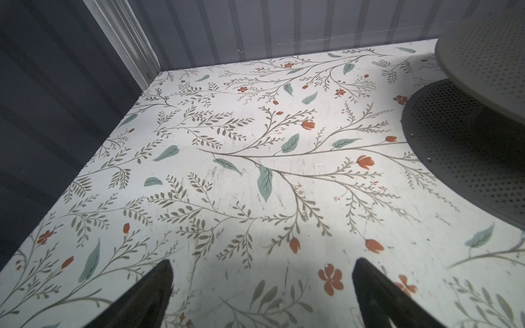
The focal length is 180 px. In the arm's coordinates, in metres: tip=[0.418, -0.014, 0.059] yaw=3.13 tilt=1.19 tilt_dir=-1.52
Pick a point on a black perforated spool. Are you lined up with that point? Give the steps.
Black perforated spool: pixel (465, 141)
Spot straight below the gripper: (271, 288)
Offset right in the image ≈ 0.189 m
Offset up in the image ≈ 0.103 m
Image right, in the arm's axes = (cos(yaw), sin(yaw)) = (cos(3.13), sin(3.13)) = (-1.000, 0.012)
Image up, in the arm's axes = (-sin(yaw), cos(yaw)) = (-0.012, -1.000)
Move = offset right × image right + offset up × image up = 0.189 × (-1.000, 0.012) + 0.103 × (-0.012, -1.000) = (-0.190, -0.101) m
Target = tip + move = (0.418, -0.014) + (-0.190, -0.101) = (0.228, -0.115) m
Length of the move = √((-0.190)² + (-0.101)²) = 0.215 m
Lined up (within 0.02 m)? 0.215 ≥ 0.02, so no
